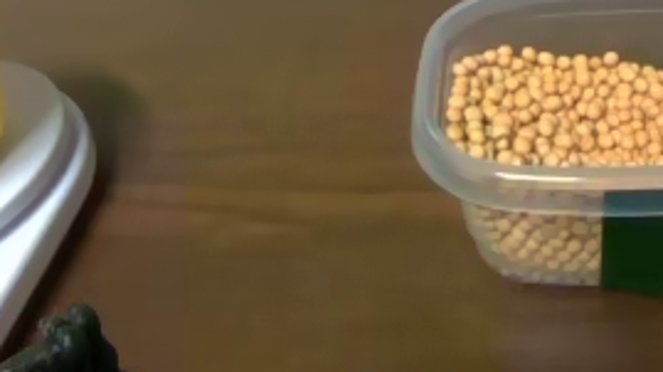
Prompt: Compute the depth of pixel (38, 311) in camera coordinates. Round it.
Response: The range from the camera to pixel (38, 311) is 13 inches.

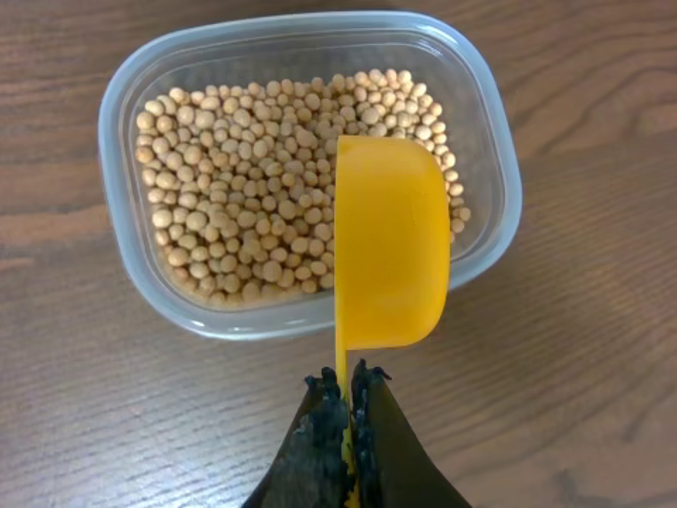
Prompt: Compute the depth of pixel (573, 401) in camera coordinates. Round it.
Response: The range from the camera to pixel (573, 401) is 11 inches.

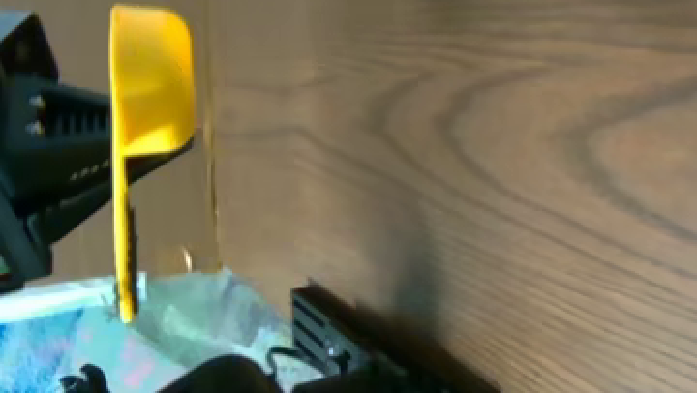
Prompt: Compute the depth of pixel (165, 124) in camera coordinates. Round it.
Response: The range from the camera to pixel (165, 124) is 10 inches.

